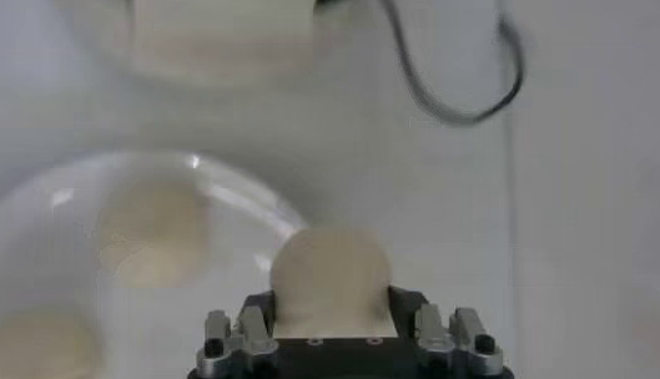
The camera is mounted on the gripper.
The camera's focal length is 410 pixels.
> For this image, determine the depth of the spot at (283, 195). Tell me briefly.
37.8 cm from the camera.
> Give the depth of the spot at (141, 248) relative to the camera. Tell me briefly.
About 32.5 cm from the camera.
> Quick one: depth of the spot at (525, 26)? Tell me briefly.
Approximately 49.6 cm.
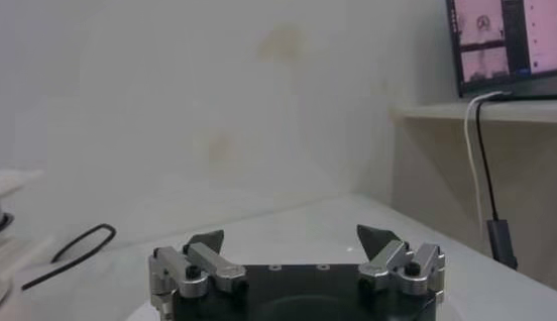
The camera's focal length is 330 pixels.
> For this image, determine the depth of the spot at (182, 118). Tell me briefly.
60.8 cm from the camera.
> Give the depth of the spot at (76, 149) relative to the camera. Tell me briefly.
About 56.9 cm from the camera.
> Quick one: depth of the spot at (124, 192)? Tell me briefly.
Approximately 60.0 cm.
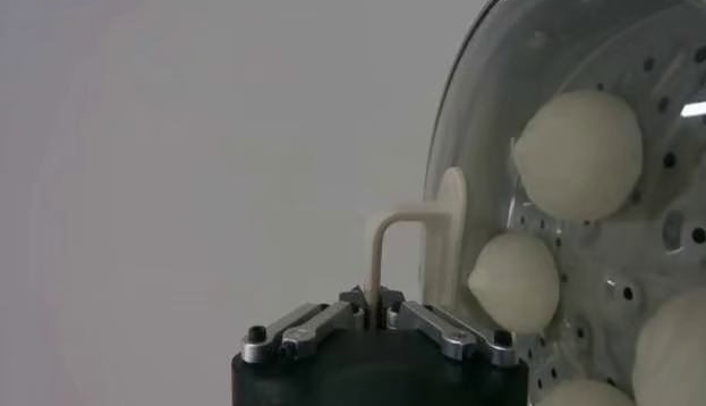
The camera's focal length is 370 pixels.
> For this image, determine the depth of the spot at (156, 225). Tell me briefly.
47.8 cm from the camera.
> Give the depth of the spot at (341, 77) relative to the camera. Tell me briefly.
About 48.4 cm from the camera.
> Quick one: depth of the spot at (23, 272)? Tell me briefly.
Approximately 47.0 cm.
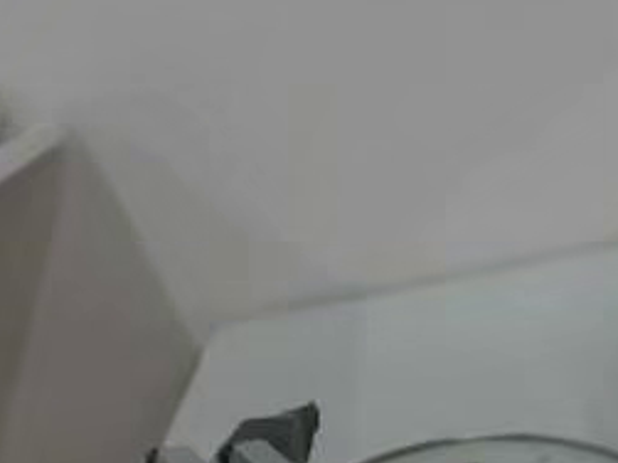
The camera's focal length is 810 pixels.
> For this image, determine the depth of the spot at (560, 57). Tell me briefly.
61.4 cm from the camera.
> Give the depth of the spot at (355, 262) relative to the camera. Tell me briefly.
About 70.1 cm from the camera.
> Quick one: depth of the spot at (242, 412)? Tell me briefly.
Approximately 58.5 cm.
